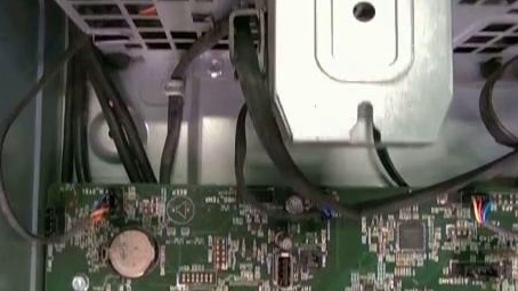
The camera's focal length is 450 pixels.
- the round coin battery seen at (132, 252) depth value: 19 centimetres
- the round coin battery seen at (132, 252) span across: 2 centimetres
- the round coin battery seen at (132, 252) distance from the silver metal cage seen at (364, 25): 13 centimetres
- the green circuit board seen at (401, 287) camera range: 20 centimetres
